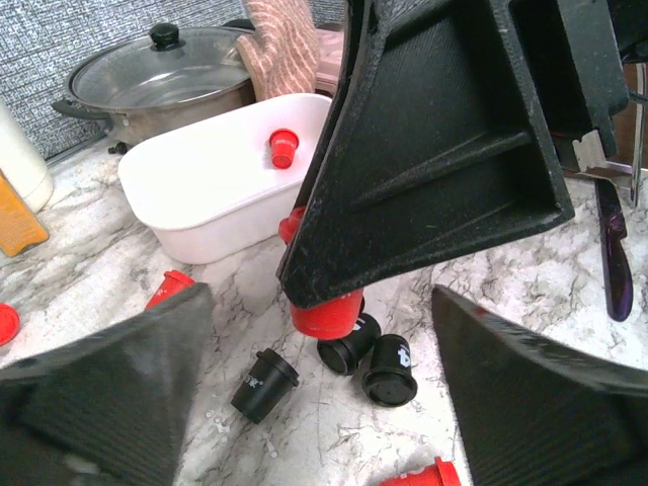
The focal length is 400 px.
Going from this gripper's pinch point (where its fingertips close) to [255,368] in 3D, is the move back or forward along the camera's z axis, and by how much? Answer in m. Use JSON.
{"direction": "forward", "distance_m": 0.120}

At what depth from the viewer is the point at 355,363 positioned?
27.4 centimetres

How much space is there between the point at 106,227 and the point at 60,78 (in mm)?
286

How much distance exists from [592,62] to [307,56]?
486mm

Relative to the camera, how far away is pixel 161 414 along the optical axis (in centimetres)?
10.5

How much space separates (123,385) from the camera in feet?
0.281

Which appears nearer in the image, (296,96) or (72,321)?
(72,321)

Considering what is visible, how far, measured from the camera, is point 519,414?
8.0 cm

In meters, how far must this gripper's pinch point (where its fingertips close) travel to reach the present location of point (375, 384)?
0.134

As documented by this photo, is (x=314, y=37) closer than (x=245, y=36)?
No

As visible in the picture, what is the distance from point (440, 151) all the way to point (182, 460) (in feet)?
0.841

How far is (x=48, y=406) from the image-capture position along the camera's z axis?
6.3 cm

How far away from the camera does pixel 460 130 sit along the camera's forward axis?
10.4 cm

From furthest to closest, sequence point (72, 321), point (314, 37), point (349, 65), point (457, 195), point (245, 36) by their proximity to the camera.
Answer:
point (314, 37), point (245, 36), point (72, 321), point (349, 65), point (457, 195)

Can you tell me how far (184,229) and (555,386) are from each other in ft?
0.983

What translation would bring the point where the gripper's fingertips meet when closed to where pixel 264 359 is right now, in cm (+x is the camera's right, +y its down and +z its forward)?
(-3.4, 6.0, 11.9)

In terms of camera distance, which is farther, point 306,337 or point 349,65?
point 306,337

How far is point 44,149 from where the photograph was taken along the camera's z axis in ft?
1.853

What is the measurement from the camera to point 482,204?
0.361 ft

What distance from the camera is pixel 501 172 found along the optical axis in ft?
0.350

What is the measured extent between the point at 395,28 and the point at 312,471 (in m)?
0.250

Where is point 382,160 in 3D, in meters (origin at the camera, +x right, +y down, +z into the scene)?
(0.016, -0.023, 0.107)

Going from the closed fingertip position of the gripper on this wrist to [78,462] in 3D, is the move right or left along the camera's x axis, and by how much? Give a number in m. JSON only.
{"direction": "left", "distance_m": 0.039}

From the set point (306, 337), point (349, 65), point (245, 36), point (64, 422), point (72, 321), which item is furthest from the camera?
point (245, 36)

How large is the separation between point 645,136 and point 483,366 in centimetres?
39.4

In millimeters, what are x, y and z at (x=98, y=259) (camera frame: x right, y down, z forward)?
(-223, 15, 391)

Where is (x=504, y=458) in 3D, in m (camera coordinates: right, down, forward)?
(0.040, 0.047, 0.087)
